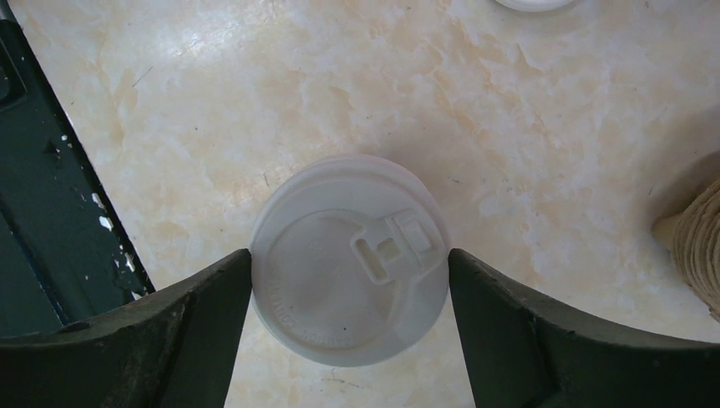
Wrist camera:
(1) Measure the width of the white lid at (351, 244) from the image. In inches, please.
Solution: 2.9 in.
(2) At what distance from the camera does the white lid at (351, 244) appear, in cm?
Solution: 13.7 cm.
